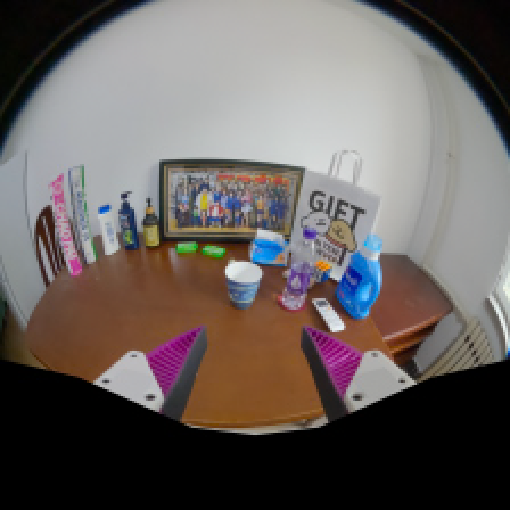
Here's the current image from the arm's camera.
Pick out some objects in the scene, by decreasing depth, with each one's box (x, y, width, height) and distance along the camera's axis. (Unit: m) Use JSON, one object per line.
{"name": "framed group photo", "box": [159, 159, 146, 82], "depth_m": 0.767}
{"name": "green small packet", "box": [175, 241, 23, 12], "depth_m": 0.744}
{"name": "green small packet", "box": [203, 246, 22, 11], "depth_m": 0.732}
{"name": "blue tissue pack", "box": [250, 239, 39, 27], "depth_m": 0.722}
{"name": "white shampoo bottle", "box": [98, 205, 23, 50], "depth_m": 0.640}
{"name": "dark blue pump bottle", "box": [118, 191, 21, 59], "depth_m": 0.629}
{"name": "white gift bag", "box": [291, 150, 89, 130], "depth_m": 0.602}
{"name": "blue paper cup", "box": [225, 262, 37, 48], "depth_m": 0.528}
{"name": "white remote control", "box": [312, 298, 32, 34], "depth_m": 0.504}
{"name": "blue detergent bottle", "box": [335, 235, 47, 84], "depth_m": 0.503}
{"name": "clear plastic bottle", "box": [280, 228, 36, 82], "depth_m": 0.463}

